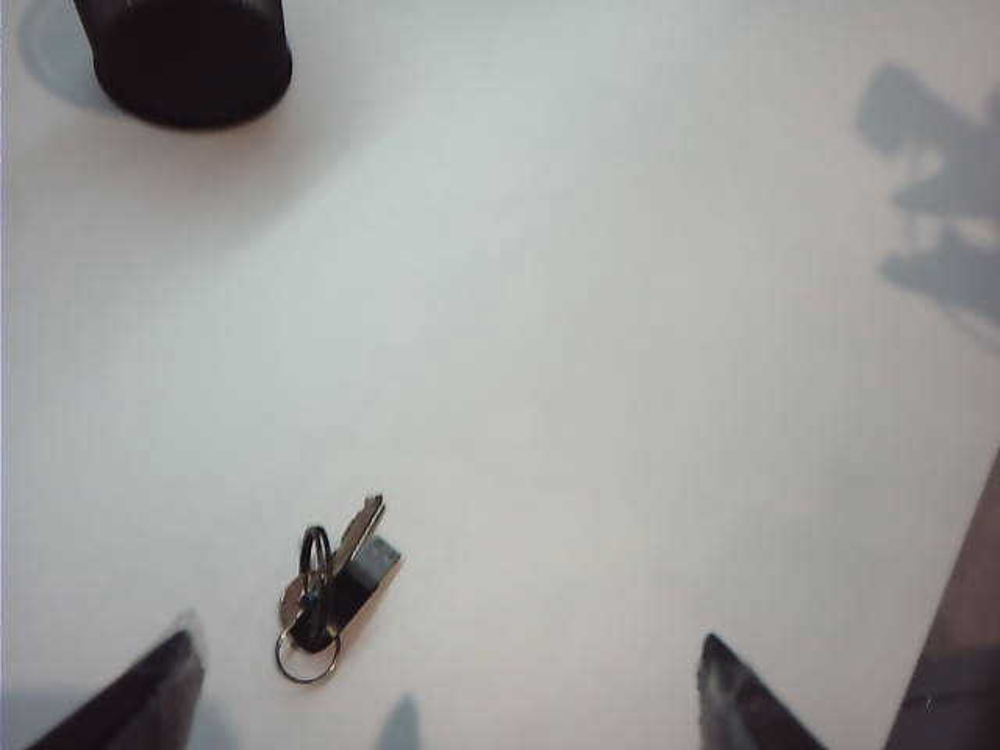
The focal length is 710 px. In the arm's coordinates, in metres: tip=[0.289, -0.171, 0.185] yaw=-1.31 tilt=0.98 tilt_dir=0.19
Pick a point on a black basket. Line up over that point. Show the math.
Black basket: pixel (185, 63)
Spot straight below the gripper: (426, 707)
Offset right in the image: about -0.124 m
Offset up in the image: about 0.252 m
Image right, in the arm's axes = (cos(yaw), sin(yaw)) = (cos(-1.31), sin(-1.31)) = (0.258, -0.966)
Image up, in the arm's axes = (-sin(yaw), cos(yaw)) = (0.966, 0.258)
Move = offset right * image right + offset up * image up = -0.124 * (0.258, -0.966) + 0.252 * (0.966, 0.258) = (0.211, 0.185) m
Target = tip + move = (0.289, -0.171) + (0.211, 0.185) = (0.500, 0.014) m
Length of the move = sqrt(0.211^2 + 0.185^2) = 0.281 m
Already lined up (within 0.02 m)? 0.281 >= 0.02, so no
